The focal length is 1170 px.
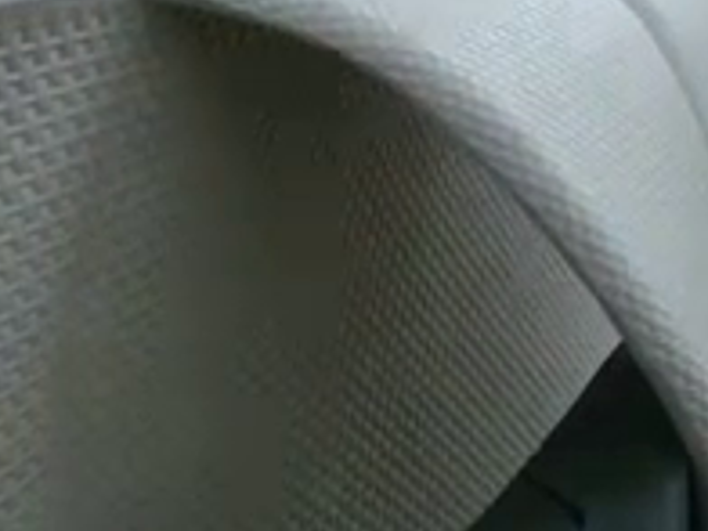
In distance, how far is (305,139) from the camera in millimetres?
110

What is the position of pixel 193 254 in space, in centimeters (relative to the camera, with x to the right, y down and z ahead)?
(-1.3, -0.1, 10.9)

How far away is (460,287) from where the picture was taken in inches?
4.86

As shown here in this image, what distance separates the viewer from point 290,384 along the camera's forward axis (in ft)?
0.391

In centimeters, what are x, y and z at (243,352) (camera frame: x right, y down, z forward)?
(-0.9, 0.8, 11.5)

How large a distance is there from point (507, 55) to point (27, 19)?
0.036 m

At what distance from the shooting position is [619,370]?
3.59 inches

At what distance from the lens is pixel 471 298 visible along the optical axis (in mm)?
124

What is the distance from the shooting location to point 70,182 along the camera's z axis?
100mm

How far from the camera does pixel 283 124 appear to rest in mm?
108

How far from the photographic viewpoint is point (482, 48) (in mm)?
85

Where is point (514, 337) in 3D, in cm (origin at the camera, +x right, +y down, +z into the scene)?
(1.7, 0.8, 12.7)

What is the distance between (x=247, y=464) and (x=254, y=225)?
2.3cm

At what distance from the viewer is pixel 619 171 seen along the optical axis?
3.37 inches
